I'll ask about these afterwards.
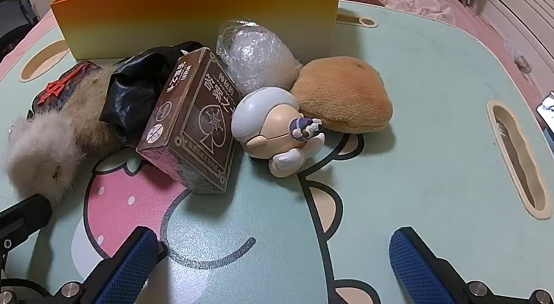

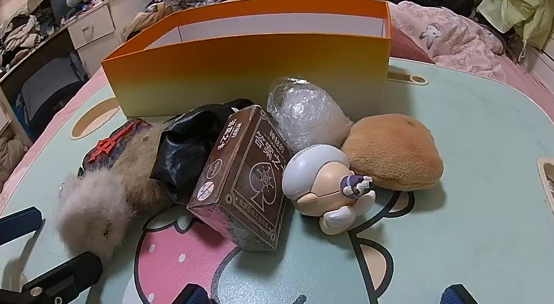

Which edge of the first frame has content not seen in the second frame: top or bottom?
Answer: bottom
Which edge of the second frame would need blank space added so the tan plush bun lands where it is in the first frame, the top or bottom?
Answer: bottom
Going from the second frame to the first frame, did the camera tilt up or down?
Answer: down
